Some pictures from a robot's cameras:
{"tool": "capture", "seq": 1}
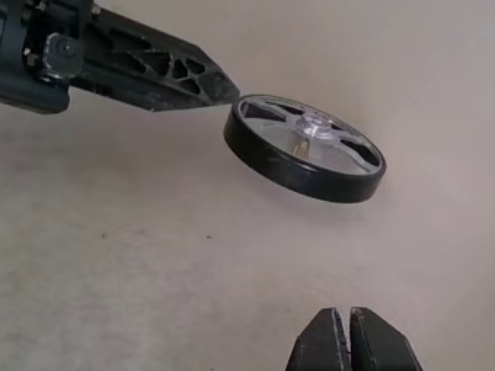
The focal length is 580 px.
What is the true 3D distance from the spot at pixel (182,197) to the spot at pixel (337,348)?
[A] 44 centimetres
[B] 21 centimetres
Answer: B
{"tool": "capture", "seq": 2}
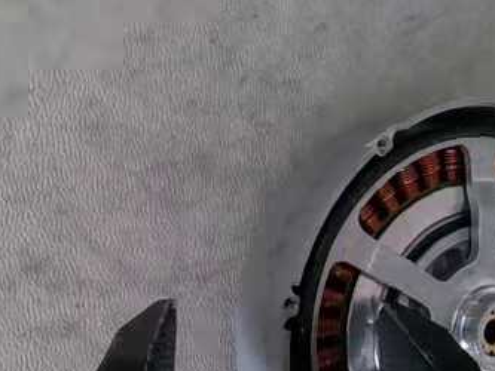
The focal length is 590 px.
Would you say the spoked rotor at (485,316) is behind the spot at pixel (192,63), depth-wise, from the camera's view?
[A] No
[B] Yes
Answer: A
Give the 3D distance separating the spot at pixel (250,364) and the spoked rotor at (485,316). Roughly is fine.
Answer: 5 centimetres.
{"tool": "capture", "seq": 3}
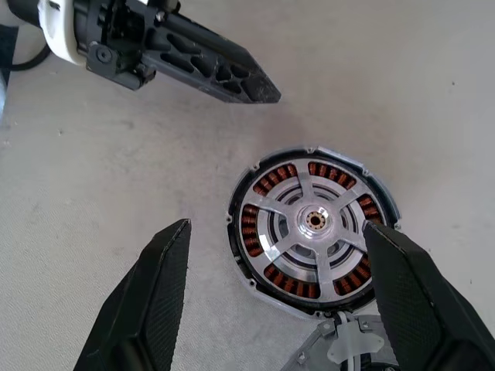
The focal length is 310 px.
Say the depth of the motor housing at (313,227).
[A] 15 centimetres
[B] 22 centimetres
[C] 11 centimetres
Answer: A
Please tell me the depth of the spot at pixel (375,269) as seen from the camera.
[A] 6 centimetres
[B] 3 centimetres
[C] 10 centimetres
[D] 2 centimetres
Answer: C
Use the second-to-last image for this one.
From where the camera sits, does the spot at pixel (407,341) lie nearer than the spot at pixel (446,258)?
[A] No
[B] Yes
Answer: B
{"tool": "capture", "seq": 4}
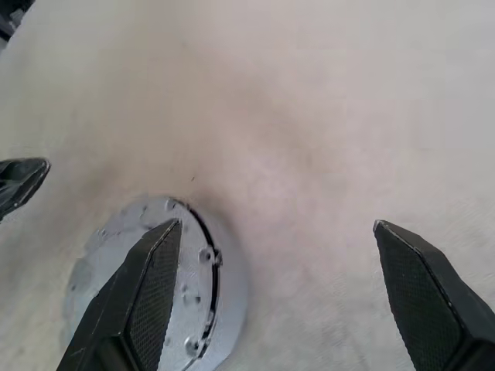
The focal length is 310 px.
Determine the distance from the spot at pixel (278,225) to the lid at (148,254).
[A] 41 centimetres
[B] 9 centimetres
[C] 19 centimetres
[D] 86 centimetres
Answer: B
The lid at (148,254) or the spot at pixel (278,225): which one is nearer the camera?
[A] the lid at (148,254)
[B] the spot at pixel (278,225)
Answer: A
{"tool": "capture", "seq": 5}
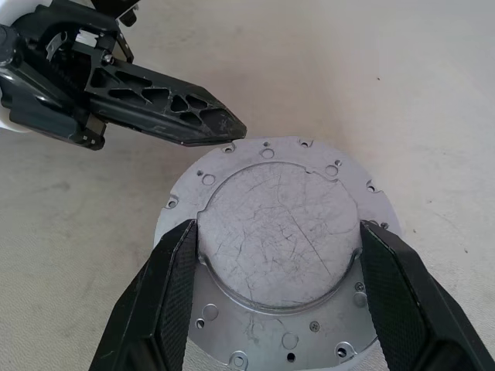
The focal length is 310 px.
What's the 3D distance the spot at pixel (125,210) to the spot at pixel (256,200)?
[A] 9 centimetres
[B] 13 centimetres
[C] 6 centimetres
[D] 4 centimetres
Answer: A
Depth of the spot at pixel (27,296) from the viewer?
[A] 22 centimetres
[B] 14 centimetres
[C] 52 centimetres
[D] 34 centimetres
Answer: B
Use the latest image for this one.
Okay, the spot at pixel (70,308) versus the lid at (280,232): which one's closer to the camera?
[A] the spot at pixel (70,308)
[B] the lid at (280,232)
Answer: B
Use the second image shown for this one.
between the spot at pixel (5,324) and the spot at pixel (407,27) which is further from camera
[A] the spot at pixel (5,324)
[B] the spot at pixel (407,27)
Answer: B
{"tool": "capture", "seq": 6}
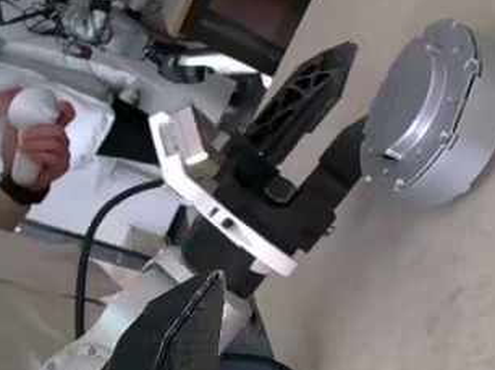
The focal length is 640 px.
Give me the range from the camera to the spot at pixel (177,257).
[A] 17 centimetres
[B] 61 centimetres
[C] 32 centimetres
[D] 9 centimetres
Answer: C
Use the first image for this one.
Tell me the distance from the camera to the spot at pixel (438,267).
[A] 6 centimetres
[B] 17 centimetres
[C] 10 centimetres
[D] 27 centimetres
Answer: D
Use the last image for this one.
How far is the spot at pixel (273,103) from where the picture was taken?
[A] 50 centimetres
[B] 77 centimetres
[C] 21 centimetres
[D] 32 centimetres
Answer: D
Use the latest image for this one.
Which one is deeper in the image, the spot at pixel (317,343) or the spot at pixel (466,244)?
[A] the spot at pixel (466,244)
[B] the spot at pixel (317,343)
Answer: B
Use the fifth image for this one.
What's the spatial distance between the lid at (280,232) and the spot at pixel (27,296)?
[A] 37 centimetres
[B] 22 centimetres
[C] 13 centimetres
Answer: C
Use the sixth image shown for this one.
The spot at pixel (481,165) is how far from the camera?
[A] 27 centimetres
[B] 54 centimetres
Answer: A
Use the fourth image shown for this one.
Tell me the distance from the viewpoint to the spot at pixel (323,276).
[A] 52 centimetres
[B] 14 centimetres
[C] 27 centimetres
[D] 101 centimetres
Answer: B
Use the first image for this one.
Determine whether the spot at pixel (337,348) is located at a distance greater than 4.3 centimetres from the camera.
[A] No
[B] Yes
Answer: B
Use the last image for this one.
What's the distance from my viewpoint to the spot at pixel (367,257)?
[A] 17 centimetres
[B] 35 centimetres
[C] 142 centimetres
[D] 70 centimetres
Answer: B
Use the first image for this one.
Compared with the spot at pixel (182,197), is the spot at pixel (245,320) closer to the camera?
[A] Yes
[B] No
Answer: A
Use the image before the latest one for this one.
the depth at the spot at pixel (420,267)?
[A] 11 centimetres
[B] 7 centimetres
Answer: B
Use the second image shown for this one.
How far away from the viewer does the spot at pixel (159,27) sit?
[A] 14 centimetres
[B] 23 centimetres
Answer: A
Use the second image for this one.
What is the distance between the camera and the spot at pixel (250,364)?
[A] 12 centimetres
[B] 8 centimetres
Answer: A
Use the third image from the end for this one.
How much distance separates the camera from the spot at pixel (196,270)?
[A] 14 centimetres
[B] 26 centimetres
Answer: A
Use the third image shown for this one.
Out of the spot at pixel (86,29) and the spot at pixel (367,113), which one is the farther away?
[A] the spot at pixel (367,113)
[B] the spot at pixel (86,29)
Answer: A
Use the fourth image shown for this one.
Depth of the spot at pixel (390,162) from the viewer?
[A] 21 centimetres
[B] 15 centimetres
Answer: B
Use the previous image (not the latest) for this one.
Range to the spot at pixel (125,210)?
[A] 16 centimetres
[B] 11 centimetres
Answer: A
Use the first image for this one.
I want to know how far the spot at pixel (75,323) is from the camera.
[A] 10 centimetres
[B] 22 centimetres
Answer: B
